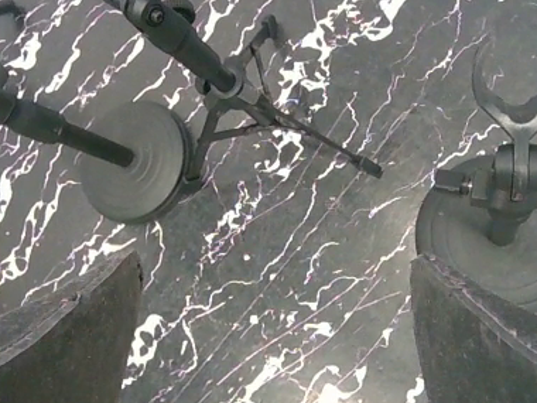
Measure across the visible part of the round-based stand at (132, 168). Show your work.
True span ≈ 10.7 cm
Opposite edges: (117, 221), (152, 103)
Span in the image = sqrt((152 - 117)^2 + (221 - 103)^2) = 123 px
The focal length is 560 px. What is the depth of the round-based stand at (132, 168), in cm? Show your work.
Depth = focal length * true span / span in the image = 560 * 10.7 / 123 = 48.7 cm
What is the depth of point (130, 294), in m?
0.14
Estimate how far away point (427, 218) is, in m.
0.40
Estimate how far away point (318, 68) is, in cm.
45.3
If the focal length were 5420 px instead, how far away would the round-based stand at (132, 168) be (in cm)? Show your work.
Depth = focal length * true span / span in the image = 5420 * 10.7 / 123 = 471.5 cm
